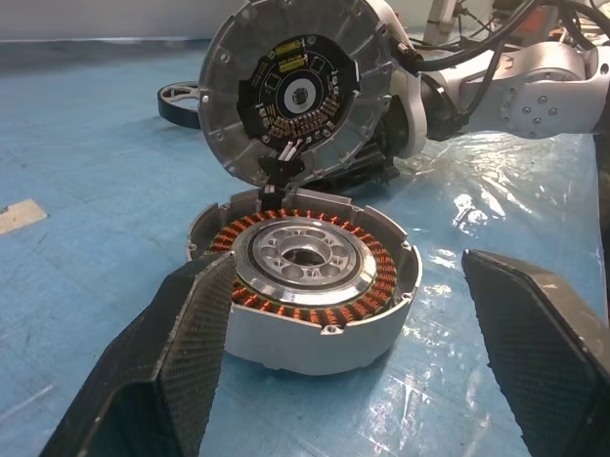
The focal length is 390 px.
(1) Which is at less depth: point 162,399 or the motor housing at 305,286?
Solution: Looks like point 162,399.
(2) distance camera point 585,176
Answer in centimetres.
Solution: It's 37 centimetres away.
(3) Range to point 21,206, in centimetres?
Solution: I'd say 22 centimetres.
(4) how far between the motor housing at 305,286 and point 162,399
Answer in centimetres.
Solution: It's about 9 centimetres.
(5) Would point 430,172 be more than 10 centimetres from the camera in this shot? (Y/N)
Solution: Y
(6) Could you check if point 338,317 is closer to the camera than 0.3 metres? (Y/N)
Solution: Y
